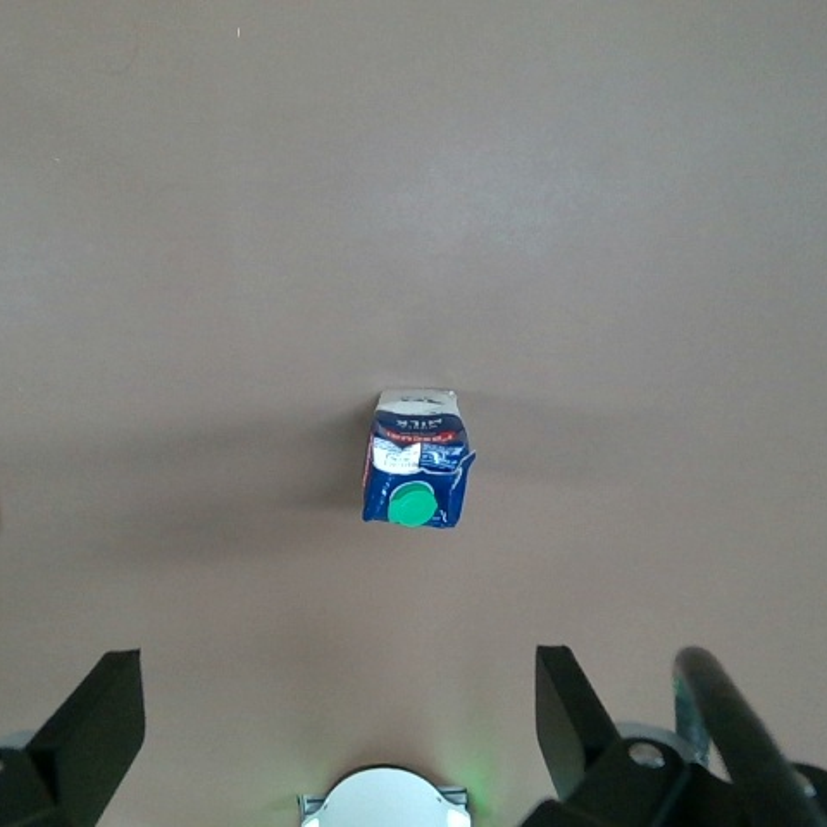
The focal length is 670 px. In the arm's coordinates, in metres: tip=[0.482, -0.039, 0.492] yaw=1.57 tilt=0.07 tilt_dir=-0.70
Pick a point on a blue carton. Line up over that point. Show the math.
Blue carton: at (419, 448)
Where the gripper would land: (388, 404)
Gap right in the picture ≈ 0.025 m
Gap up in the picture ≈ -0.014 m
Picture right, in the arm's axes = (cos(yaw), sin(yaw)) = (cos(1.57), sin(1.57)) = (0.001, 1.000)
Picture up, in the arm's axes = (-sin(yaw), cos(yaw)) = (-1.000, 0.001)
Move = gap right × picture right + gap up × picture up = 0.025 × (0.001, 1.000) + (-0.014) × (-1.000, 0.001) = (0.014, 0.025) m
Target = tip + move = (0.482, -0.039) + (0.014, 0.025) = (0.496, -0.014) m
Distance to move = √(0.014² + 0.025²) = 0.029 m
Already lined up (within 0.02 m)? 0.029 ≥ 0.02, so no
